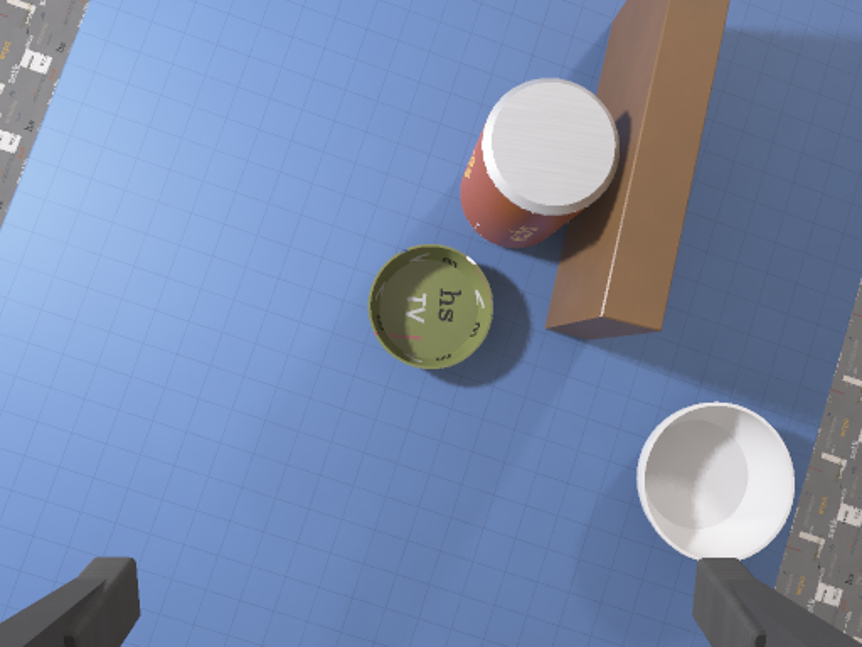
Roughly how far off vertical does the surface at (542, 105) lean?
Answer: 90 deg
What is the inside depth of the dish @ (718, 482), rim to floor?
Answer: 3.0 centimetres
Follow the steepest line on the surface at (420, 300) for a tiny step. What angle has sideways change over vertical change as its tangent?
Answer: 90 deg
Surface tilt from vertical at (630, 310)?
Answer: 90 deg
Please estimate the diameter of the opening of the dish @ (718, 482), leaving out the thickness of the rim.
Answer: 9.6 centimetres
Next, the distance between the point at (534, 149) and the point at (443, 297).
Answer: 13.3 centimetres
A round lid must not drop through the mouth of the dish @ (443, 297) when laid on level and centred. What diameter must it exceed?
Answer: 7.7 centimetres
